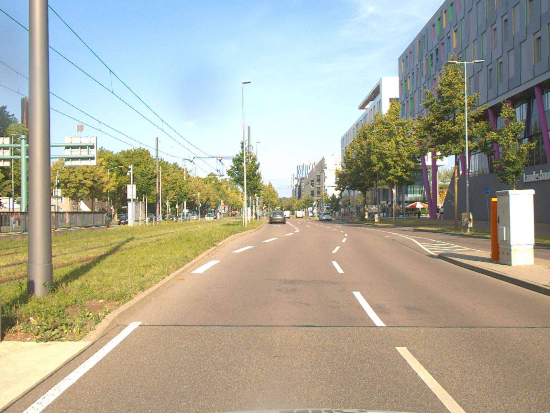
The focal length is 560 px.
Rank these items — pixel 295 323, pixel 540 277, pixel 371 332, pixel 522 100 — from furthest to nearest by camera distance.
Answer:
pixel 522 100, pixel 540 277, pixel 295 323, pixel 371 332

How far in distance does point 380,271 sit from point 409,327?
6.34m

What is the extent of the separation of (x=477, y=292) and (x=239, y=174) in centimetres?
3475

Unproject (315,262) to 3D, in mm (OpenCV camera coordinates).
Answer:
(1140, 1497, 15496)

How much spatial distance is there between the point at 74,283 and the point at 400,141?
50076 mm

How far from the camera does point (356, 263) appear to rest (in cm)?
1529

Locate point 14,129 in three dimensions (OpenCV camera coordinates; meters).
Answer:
(-34.54, -9.71, 74.79)

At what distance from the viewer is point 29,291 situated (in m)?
8.63

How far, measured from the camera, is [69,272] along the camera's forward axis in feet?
40.0

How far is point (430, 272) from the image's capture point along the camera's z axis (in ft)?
43.0

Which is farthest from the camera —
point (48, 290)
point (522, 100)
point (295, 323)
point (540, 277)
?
point (522, 100)

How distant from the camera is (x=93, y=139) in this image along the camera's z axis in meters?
47.3

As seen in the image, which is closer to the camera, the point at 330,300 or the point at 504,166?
the point at 330,300

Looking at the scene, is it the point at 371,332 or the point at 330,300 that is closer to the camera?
the point at 371,332

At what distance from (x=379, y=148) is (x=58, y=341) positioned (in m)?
53.5

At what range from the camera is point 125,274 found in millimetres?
11803

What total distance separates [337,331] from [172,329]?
2.05m

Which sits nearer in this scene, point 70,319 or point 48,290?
point 70,319

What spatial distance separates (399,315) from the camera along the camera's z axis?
7.87 meters

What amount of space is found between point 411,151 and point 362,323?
51.2m

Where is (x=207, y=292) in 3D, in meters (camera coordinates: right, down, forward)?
(-1.21, 1.47, 10.01)

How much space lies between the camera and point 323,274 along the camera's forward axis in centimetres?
1274

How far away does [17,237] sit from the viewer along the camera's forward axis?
2628 cm
